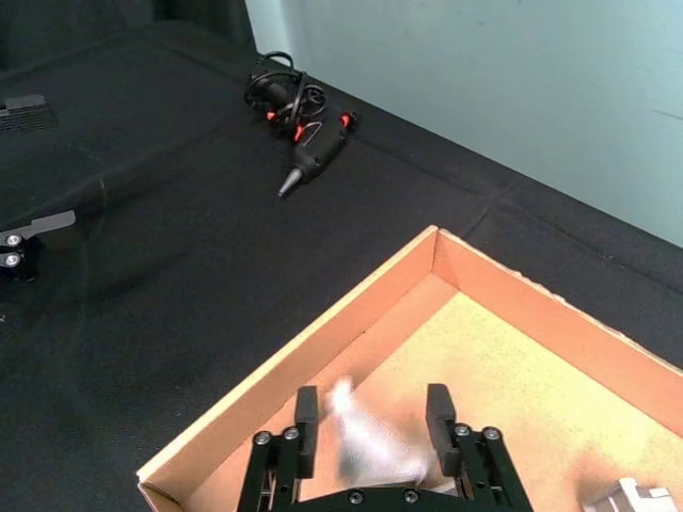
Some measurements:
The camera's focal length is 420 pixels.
1. Say how much deeper point (584,60) sits than point (533,234). A rough figure will do.
approximately 8 inches
2. For my depth test, please say which of point (438,380) and point (32,265) is the farther object.
point (438,380)
3. Please tell me the depth of point (499,297) as seen from the camera. A rough figure will do.
approximately 10 inches
4. Give me the depth of point (605,218). A rough figure will do.
approximately 12 inches
5. Give me the depth of point (605,433). A rough figure will do.
approximately 8 inches
